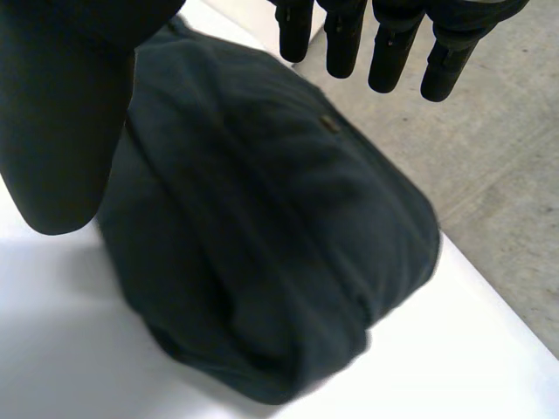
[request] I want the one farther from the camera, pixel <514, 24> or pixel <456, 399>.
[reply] Pixel <514, 24>.
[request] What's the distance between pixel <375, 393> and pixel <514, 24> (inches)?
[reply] 28.7 in.
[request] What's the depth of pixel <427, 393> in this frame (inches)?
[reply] 8.6 in.
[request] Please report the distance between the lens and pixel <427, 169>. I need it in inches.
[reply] 27.6 in.
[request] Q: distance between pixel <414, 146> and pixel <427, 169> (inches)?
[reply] 2.3 in.
